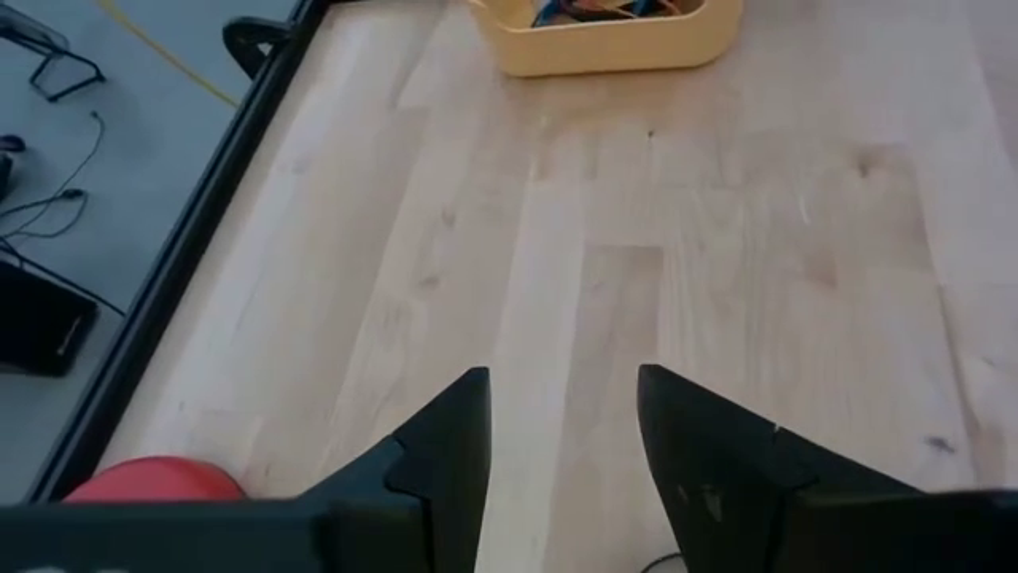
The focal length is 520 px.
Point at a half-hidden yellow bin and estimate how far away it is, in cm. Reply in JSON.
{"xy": [673, 40], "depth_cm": 35.0}
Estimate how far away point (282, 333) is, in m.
0.348
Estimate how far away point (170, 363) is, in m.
0.357
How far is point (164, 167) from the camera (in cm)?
186.6
